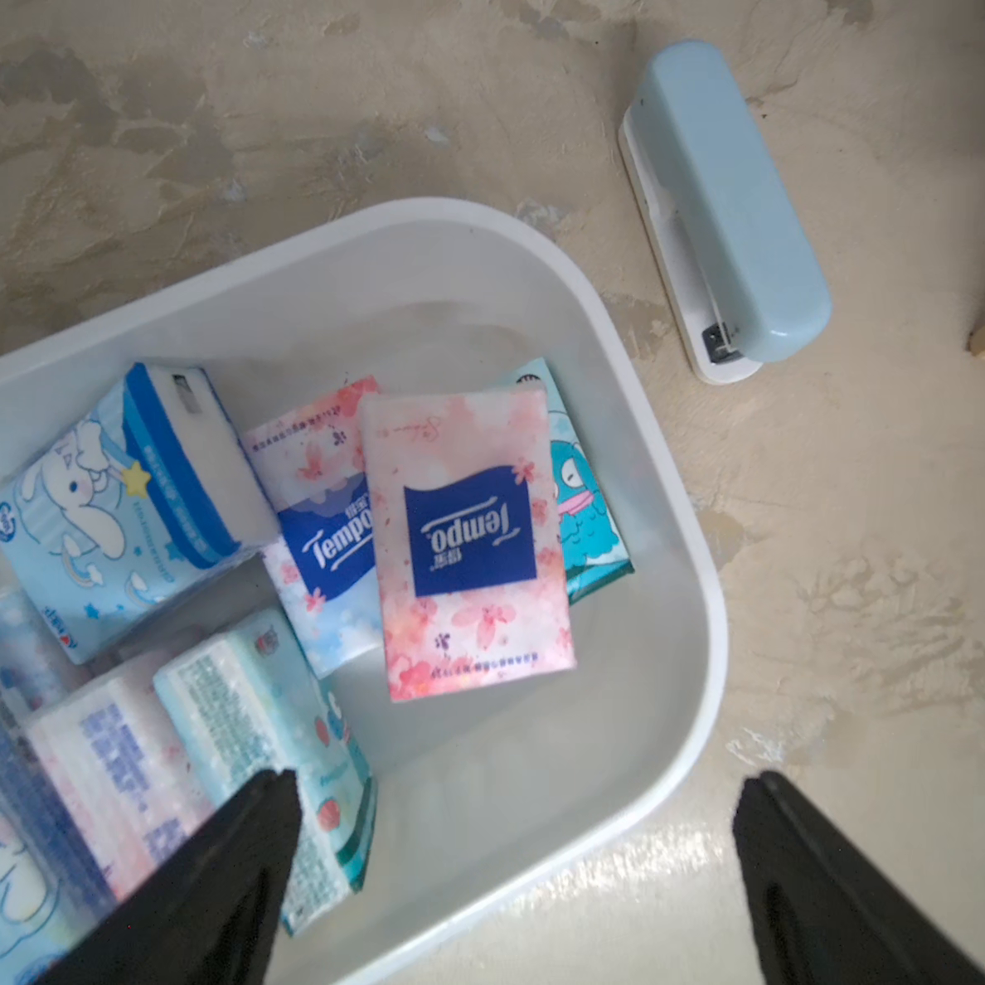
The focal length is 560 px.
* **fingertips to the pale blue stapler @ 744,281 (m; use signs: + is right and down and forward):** [+0.069, -0.062, +0.119]
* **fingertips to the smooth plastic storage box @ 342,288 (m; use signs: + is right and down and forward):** [-0.050, -0.063, +0.099]
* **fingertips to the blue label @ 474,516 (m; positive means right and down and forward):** [-0.013, -0.012, +0.068]
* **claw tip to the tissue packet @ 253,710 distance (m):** 0.084
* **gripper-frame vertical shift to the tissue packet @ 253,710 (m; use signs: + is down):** +0.025
